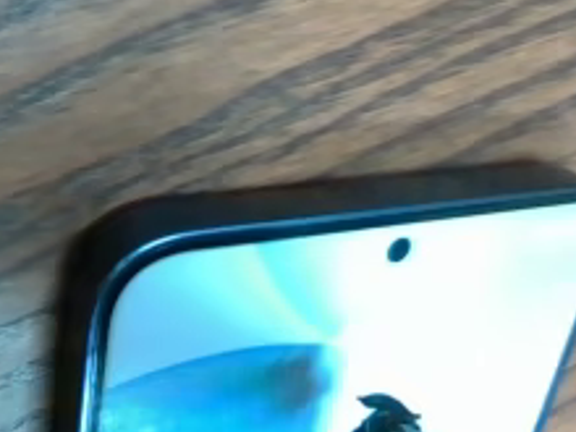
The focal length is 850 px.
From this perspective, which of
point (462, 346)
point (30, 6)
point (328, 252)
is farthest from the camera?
point (462, 346)

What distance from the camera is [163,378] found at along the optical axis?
0.094 m

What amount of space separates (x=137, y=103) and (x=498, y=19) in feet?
0.156

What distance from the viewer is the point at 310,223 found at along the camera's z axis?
0.311ft

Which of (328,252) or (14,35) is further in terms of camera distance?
(328,252)

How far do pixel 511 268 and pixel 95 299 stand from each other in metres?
0.056

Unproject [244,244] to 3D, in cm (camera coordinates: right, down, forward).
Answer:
(-0.5, 0.3, 9.1)

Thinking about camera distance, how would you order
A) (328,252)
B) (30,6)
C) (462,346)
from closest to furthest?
1. (30,6)
2. (328,252)
3. (462,346)

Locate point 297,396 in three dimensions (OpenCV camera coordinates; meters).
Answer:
(0.001, 0.022, 0.106)

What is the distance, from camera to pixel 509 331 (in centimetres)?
12.1

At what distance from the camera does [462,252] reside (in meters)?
0.109

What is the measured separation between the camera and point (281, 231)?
0.093m

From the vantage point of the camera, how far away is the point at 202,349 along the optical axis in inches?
3.74

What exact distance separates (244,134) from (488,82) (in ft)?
0.114

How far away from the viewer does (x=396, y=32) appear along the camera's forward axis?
99 millimetres

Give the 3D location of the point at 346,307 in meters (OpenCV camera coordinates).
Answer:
(0.006, 0.011, 0.103)

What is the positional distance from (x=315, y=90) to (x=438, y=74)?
0.018 m

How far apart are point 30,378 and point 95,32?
40 mm

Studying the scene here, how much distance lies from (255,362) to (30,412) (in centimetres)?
2.7

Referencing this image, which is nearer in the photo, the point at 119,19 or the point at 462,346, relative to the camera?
the point at 119,19

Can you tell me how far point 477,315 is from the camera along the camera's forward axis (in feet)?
0.381

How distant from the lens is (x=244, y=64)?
90 mm

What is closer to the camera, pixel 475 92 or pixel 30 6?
pixel 30 6
